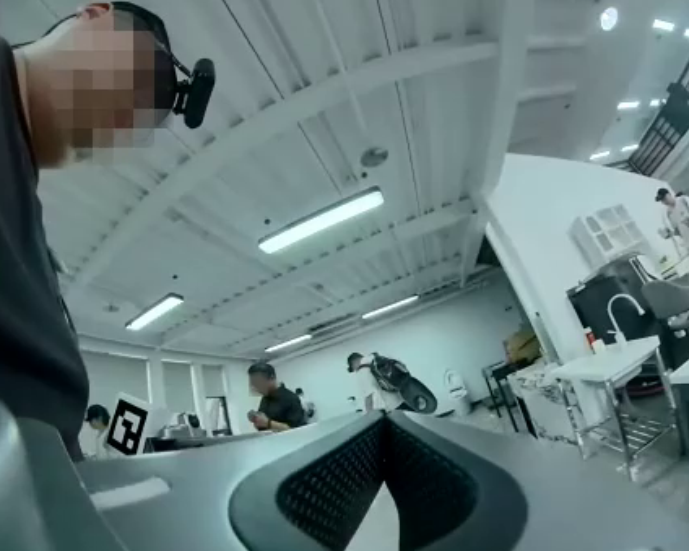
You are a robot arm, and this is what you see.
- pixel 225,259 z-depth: 265.2cm.
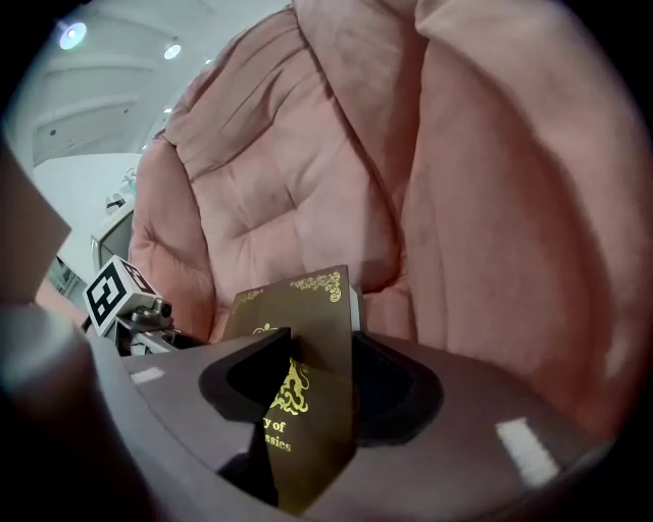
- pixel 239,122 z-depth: 19.1cm.
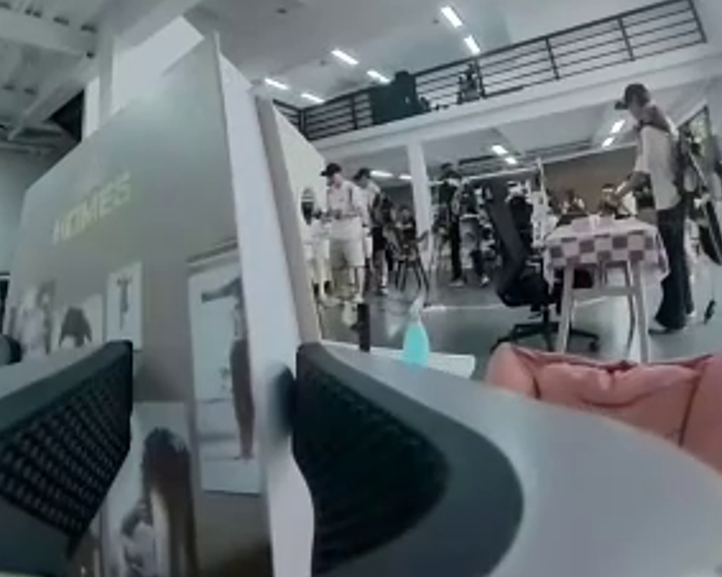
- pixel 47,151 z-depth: 364.4cm.
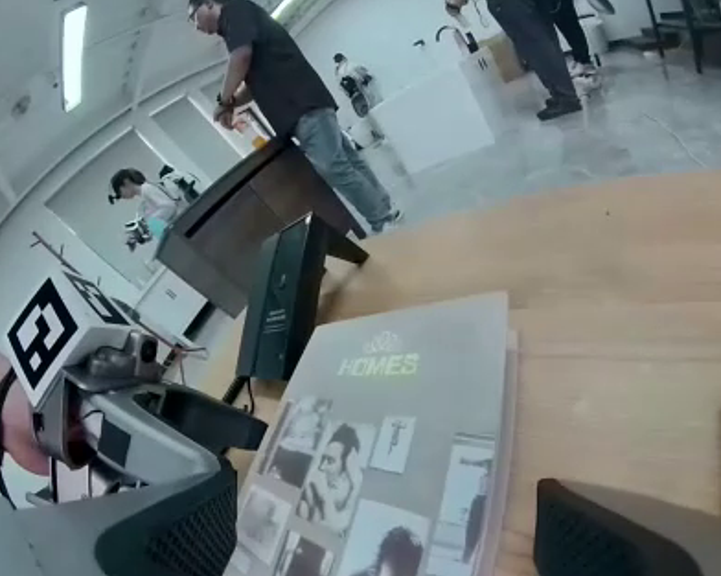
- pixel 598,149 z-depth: 97.1cm.
